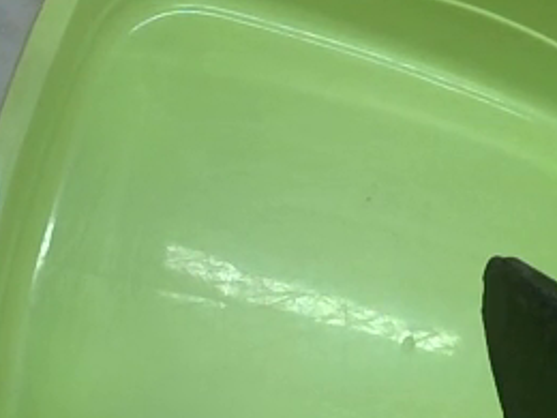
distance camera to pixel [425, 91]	36.2 cm
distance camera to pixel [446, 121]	36.5 cm
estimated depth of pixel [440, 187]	36.1 cm
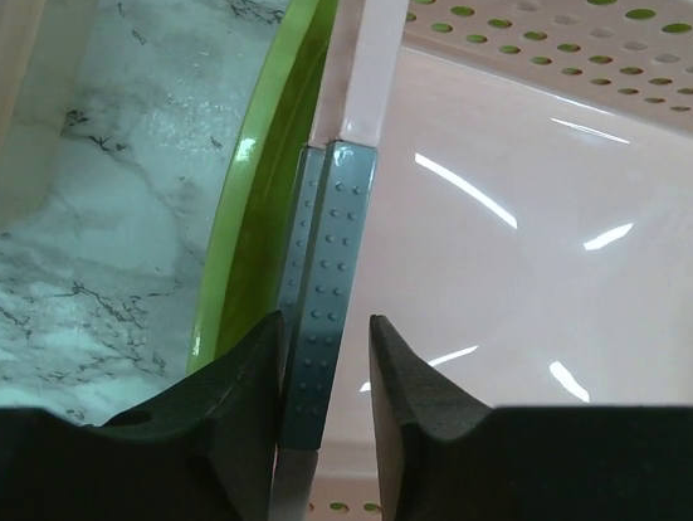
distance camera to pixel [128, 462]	4.7 cm
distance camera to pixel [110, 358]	22.8 cm
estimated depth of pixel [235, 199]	15.4 cm
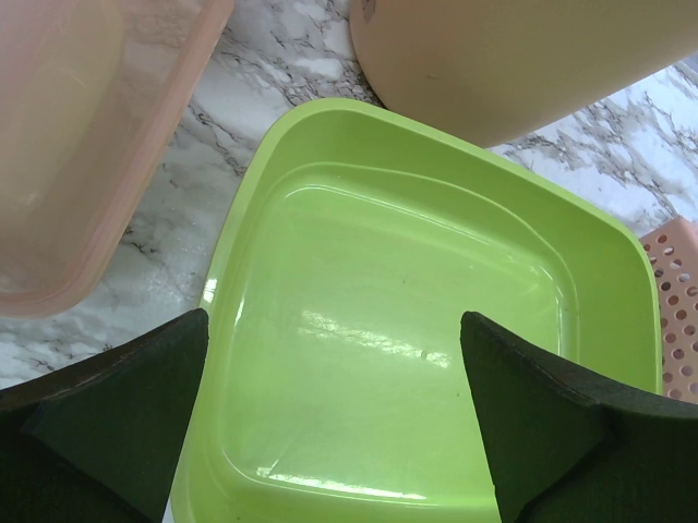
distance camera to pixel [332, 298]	32.2 cm
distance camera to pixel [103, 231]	16.7 cm
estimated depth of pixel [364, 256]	33.8 cm
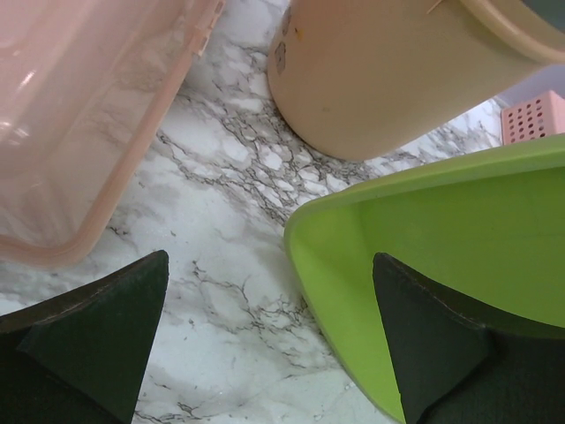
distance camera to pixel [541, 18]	21.3 cm
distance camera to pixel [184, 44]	23.9 cm
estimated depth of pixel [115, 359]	10.3 cm
